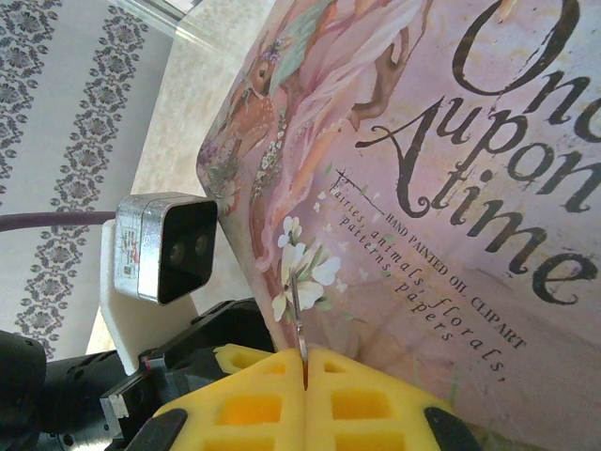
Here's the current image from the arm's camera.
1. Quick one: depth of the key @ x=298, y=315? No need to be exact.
12 cm
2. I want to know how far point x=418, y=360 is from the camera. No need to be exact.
9 cm
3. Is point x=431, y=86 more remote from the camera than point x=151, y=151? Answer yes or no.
no
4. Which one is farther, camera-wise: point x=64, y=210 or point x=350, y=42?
point x=64, y=210
